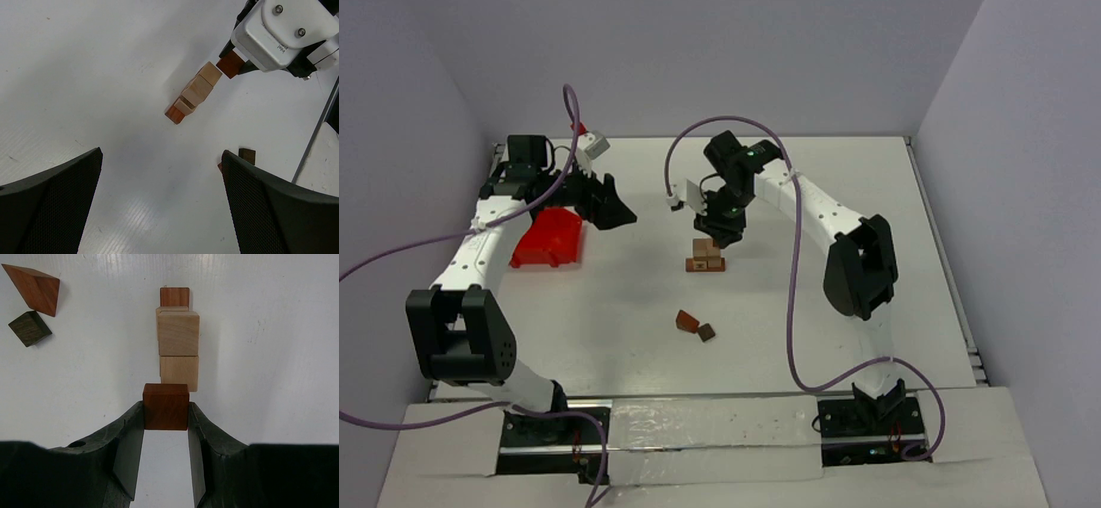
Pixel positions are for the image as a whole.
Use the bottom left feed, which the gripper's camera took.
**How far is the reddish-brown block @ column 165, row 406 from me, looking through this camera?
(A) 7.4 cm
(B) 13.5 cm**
B

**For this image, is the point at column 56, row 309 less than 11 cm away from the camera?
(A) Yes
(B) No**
B

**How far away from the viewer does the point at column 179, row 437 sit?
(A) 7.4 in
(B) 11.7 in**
B

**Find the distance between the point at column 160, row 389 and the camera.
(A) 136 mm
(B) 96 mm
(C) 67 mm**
A

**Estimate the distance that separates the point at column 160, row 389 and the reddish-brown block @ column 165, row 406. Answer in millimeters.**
12 mm

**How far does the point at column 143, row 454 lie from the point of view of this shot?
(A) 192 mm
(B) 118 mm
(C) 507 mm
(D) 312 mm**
D

